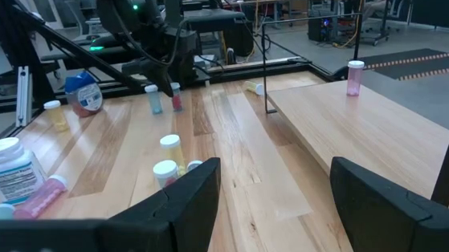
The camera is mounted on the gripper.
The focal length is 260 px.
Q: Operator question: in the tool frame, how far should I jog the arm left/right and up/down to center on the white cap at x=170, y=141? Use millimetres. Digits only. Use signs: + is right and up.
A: (-122, -89)
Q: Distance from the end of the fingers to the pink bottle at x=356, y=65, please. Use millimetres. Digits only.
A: 410
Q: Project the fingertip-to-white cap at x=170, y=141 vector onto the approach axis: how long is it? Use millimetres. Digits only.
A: 222
